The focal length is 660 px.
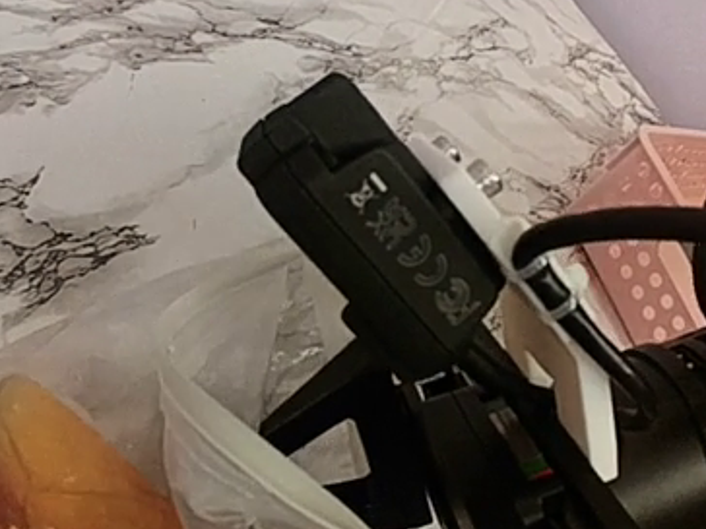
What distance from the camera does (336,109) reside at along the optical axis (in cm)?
10.8

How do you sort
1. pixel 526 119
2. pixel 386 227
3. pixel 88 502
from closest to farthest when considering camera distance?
1. pixel 386 227
2. pixel 88 502
3. pixel 526 119

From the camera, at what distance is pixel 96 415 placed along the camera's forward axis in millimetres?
215

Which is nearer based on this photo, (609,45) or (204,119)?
(204,119)

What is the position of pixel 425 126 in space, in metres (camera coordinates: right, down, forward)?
(0.044, -0.084, 0.392)

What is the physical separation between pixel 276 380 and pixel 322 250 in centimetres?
14.2

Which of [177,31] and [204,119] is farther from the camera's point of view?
[177,31]

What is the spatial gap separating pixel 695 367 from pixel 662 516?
3.9cm

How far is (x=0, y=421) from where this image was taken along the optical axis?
0.166 metres

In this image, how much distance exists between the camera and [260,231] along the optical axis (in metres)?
0.293

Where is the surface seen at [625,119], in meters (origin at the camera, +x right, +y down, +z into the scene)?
(0.248, -0.135, 0.553)

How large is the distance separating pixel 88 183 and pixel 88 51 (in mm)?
82

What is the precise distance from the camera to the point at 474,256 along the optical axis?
110mm

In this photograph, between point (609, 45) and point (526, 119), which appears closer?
point (526, 119)

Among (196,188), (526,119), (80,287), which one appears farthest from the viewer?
(526,119)

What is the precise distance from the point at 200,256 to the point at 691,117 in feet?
1.900

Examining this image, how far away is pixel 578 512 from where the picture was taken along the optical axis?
0.115 metres

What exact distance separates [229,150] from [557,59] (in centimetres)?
36.3

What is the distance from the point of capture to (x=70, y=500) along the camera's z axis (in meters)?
0.163

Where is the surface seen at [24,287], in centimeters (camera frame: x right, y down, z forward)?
(-12.4, 0.8, 22.5)

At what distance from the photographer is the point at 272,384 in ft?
0.782

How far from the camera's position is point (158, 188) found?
277 millimetres

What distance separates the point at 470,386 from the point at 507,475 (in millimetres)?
31
